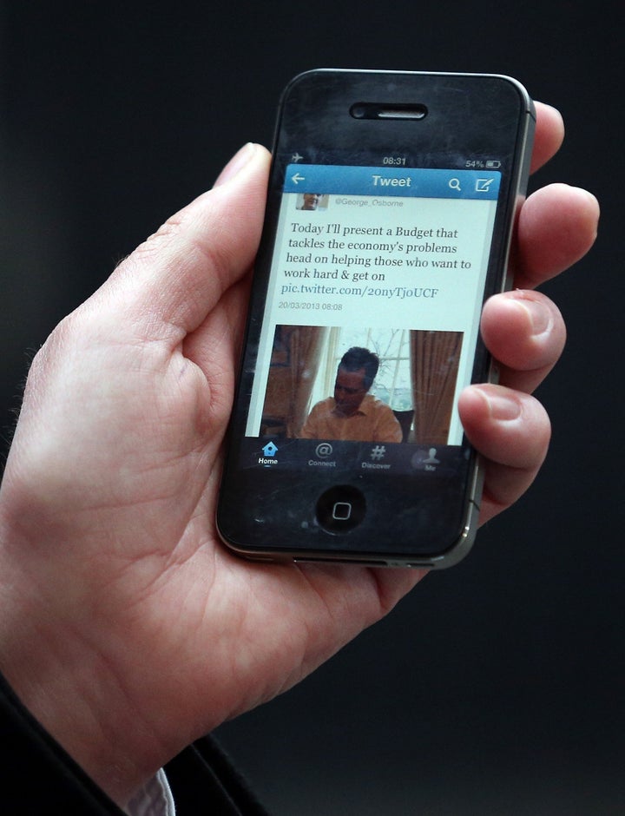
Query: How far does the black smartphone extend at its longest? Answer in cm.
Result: 11.4 cm
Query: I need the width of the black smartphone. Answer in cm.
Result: 5.3 cm
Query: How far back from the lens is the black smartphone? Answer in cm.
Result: 38.5 cm
